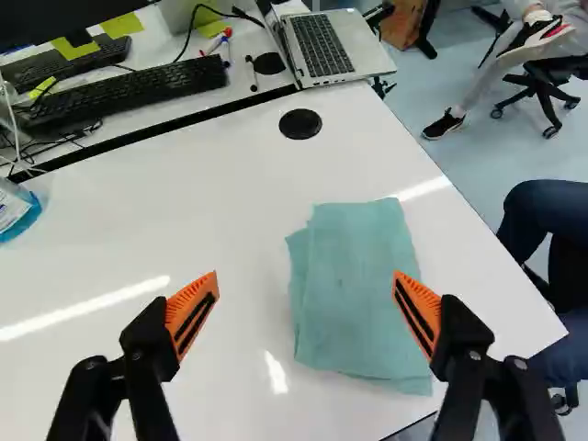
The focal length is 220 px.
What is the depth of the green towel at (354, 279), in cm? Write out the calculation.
Actual size ≈ 23.6 cm
Edges: (348, 204), (363, 377)
Size in the image = √((363 − 348)² + (377 − 204)²) = 174 px
Depth = focal length × actual size / size in the image = 220 × 23.6 / 174 = 29.8 cm
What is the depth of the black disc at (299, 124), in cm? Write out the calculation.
Actual size ≈ 8.6 cm
Edges: (279, 124), (321, 124)
Size in the image = 321 − 279 = 42 px
Depth = focal length × actual size / size in the image = 220 × 8.6 / 42 = 45.0 cm
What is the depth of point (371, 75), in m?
0.49
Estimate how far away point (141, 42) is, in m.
0.61
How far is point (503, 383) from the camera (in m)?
0.10
